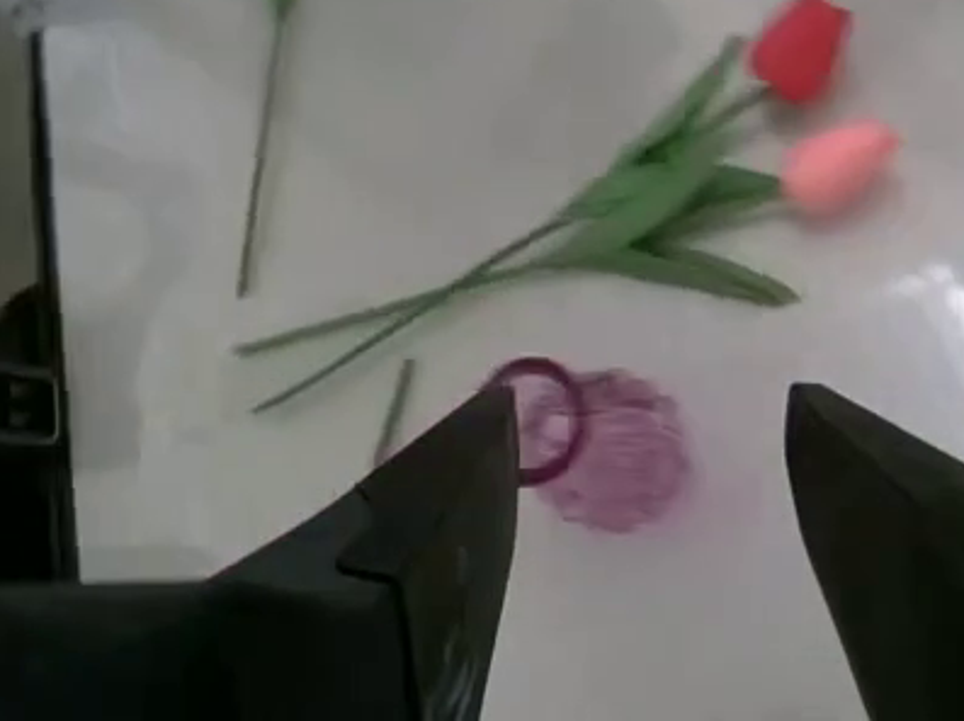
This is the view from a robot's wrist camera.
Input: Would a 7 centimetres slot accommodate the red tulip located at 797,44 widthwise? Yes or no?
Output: Yes.
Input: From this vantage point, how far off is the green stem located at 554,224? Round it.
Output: 38 centimetres.
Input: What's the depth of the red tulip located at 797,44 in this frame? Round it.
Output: 32 centimetres.
